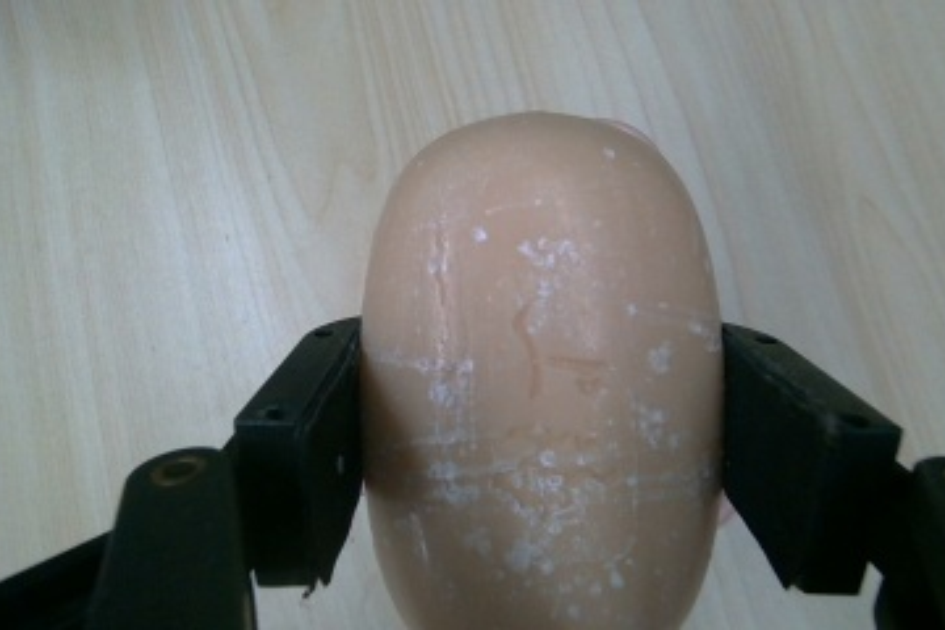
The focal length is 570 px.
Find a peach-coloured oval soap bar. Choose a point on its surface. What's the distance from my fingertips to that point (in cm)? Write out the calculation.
Where the fingertips would meet: pixel (524, 347), depth: about 11.2 cm
Peach-coloured oval soap bar: pixel (539, 334), depth: about 7.3 cm
Forward = object depth - fingertip depth = 7.3 - 11.2 = -3.9 cm
Right of the fingertips: about -0.1 cm
Down from the fingertips: about -0.4 cm
Total distance = sqrt(forward^2 + right^2 + down^2) = sqrt((-3.9)^2 + (-0.1)^2 + (-0.4)^2) = 3.9 cm
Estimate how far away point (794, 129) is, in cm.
20.1
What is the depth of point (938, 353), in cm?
18.9
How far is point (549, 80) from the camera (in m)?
0.206
